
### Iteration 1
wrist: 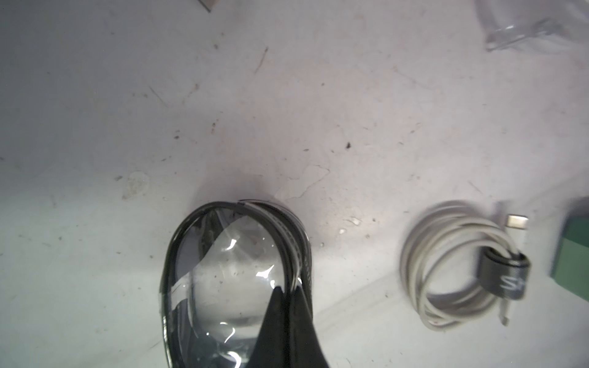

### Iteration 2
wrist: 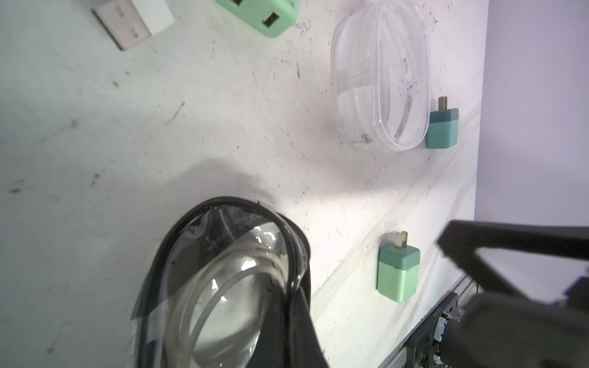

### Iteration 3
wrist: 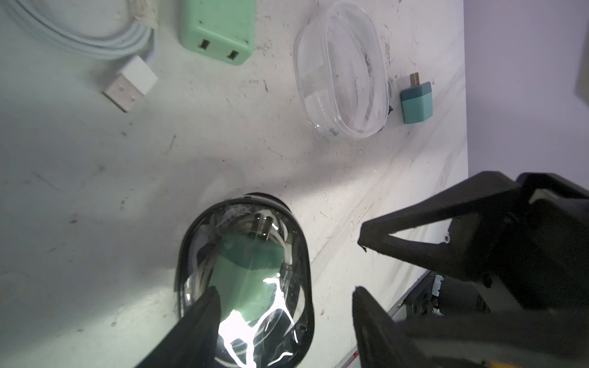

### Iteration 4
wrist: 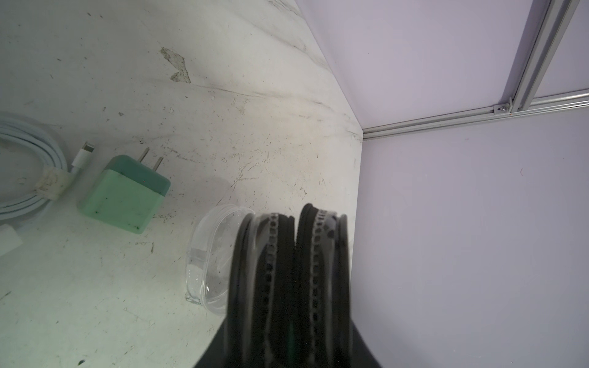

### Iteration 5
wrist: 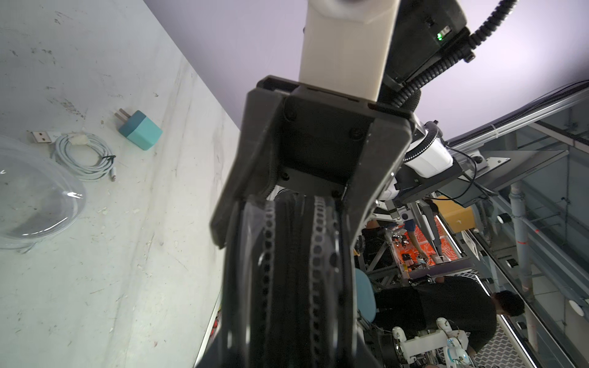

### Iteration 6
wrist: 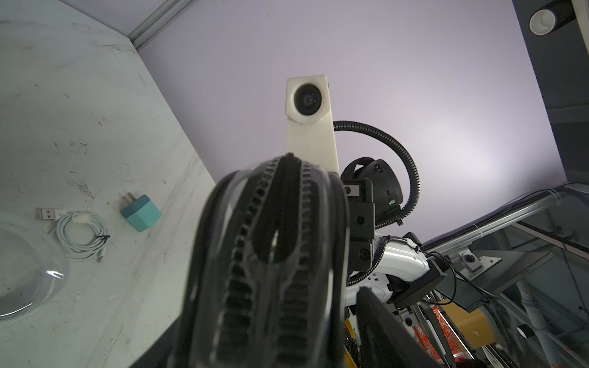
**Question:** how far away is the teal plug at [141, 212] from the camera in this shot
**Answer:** Approximately 34.2 centimeters

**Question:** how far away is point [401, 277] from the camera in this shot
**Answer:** Approximately 37.5 centimeters

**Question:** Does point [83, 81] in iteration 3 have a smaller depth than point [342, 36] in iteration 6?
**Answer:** Yes

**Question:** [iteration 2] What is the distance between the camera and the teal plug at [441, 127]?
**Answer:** Approximately 26.4 centimeters

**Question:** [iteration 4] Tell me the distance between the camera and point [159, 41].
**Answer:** Approximately 19.8 centimeters

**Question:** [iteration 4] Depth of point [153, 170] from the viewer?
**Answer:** Approximately 16.8 centimeters

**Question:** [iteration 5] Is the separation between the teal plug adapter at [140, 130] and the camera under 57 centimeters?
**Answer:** Yes

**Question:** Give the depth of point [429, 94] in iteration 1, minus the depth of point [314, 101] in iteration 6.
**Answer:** -4.9 centimeters

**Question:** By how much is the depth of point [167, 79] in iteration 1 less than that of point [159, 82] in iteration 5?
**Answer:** 33.5 centimeters

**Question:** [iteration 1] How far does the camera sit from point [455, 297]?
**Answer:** Approximately 14.3 centimeters

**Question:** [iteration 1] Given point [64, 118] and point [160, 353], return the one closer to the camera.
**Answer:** Point [64, 118]

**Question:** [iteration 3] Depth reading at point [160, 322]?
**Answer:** Approximately 12.5 centimeters

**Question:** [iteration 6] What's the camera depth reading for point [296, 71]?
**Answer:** Approximately 63.1 centimeters

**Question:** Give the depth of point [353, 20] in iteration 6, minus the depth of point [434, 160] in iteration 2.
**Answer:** 28.4 centimeters

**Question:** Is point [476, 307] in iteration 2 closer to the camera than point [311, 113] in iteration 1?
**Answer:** Yes

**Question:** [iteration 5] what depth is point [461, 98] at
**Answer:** Approximately 61.4 centimeters

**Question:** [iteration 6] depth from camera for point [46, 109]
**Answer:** Approximately 31.0 centimeters

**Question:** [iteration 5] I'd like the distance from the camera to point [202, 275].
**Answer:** Approximately 34.5 centimeters

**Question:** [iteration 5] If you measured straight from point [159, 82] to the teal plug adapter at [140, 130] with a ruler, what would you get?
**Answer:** Approximately 17.3 centimeters

